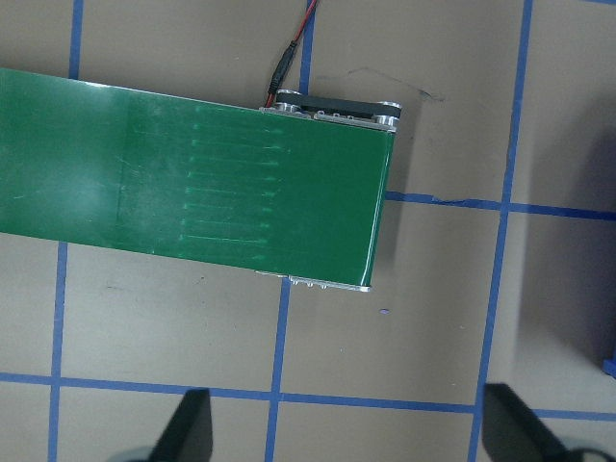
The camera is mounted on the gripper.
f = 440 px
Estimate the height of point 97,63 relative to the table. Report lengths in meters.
0.000
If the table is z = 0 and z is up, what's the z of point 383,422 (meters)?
0.000
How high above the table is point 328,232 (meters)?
0.069
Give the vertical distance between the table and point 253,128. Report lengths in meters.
0.068
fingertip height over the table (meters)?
0.339
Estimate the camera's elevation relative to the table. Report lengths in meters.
0.492
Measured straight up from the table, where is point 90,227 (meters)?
0.068
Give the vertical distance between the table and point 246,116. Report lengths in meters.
0.068
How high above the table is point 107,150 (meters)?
0.066
